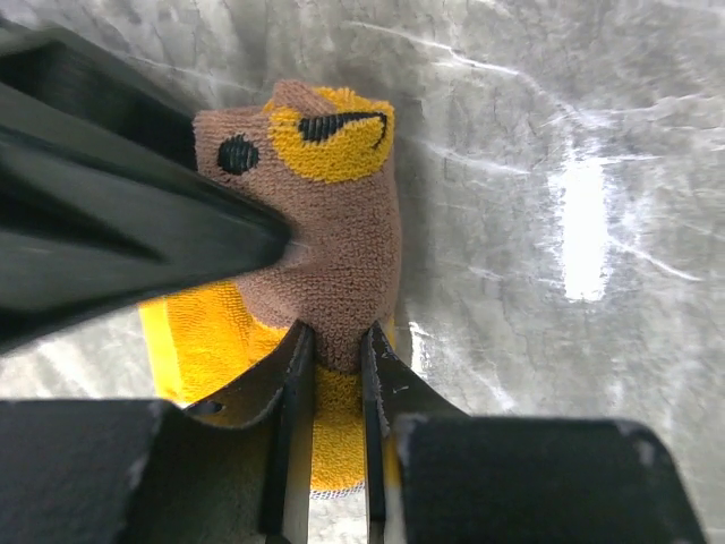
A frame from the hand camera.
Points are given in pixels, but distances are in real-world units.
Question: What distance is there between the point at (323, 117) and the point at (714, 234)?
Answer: In the real scene, the point at (323, 117) and the point at (714, 234) are separated by 0.126 meters, point to point.

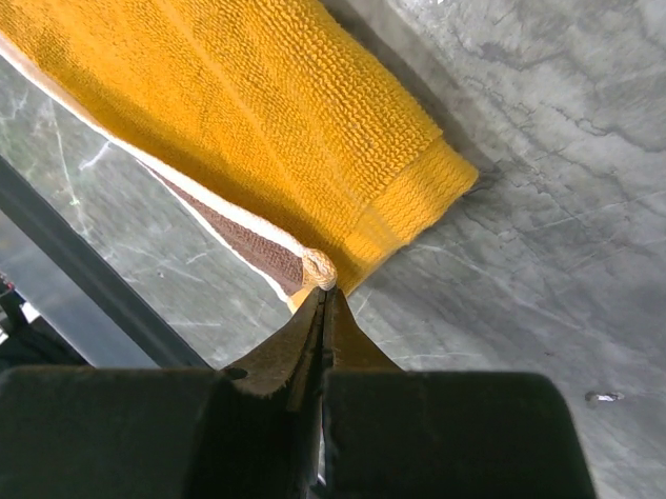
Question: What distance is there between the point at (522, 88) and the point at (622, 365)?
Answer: In the real scene, the point at (522, 88) and the point at (622, 365) are separated by 0.085 meters, point to point.

